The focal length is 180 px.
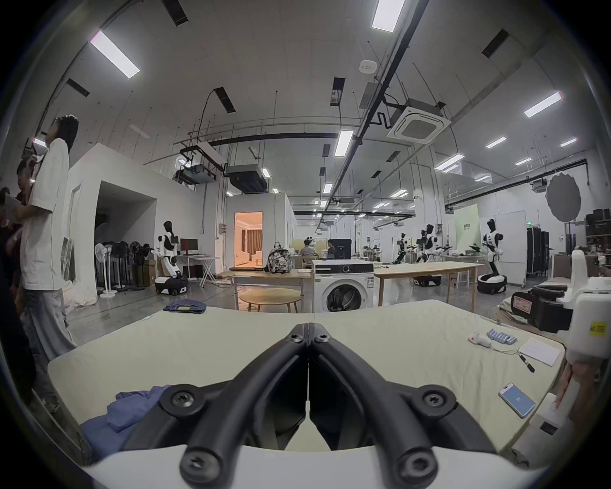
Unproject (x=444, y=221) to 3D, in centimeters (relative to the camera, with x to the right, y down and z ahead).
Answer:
(539.8, -91.5, 570.1)

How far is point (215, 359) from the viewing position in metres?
0.551

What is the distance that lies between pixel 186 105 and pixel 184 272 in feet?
17.179

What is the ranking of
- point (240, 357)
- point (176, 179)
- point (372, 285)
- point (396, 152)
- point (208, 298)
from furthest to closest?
point (396, 152) → point (176, 179) → point (208, 298) → point (372, 285) → point (240, 357)

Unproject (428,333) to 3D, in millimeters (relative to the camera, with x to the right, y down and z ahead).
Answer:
(611, 439, 700)

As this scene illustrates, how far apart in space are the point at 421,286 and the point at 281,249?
3.934 m

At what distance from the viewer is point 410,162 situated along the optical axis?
6.226 m

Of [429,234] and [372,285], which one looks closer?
[372,285]

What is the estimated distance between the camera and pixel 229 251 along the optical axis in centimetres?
655.1

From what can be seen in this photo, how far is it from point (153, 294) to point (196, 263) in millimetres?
2363

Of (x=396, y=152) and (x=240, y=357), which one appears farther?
(x=396, y=152)

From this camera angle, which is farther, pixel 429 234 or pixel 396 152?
pixel 396 152

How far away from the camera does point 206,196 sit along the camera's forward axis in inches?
231.04

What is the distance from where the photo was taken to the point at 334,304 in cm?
171.8

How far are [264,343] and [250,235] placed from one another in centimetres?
637.7

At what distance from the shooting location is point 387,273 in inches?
66.92

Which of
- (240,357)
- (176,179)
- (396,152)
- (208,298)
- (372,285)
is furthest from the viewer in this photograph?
(396,152)

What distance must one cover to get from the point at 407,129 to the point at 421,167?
4249 millimetres

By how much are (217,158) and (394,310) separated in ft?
16.480

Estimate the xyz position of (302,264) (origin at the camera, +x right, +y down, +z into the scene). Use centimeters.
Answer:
(-13.4, 70.2, 659.8)

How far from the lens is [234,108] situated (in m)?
4.289

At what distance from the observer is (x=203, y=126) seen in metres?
4.865

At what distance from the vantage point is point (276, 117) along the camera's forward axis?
193.38 inches
